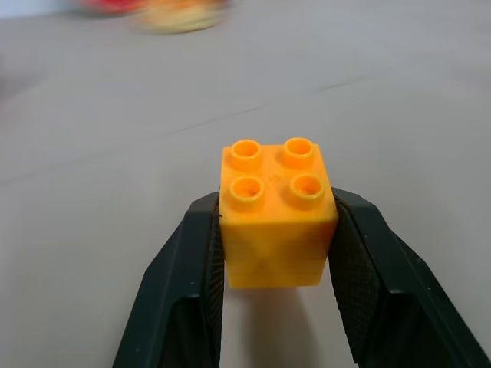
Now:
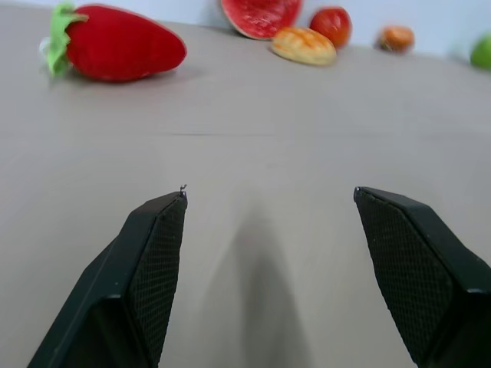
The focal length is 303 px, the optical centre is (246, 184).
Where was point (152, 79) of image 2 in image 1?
out of view
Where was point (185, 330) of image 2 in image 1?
out of view
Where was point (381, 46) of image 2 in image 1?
out of view
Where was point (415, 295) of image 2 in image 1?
on the gripper
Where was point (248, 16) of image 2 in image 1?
out of view
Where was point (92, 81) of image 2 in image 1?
out of view
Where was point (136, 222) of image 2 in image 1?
on the gripper
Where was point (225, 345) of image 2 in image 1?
out of view
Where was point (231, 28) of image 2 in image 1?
[86, 7]
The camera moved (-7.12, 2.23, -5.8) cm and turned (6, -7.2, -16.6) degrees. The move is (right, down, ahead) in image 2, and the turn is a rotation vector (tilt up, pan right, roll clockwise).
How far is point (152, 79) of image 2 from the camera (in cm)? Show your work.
In image 1: out of view, so can't triangulate
Depth ≈ 30.3 cm
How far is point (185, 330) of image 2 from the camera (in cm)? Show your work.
In image 1: out of view, so can't triangulate
Depth ≈ 10.7 cm
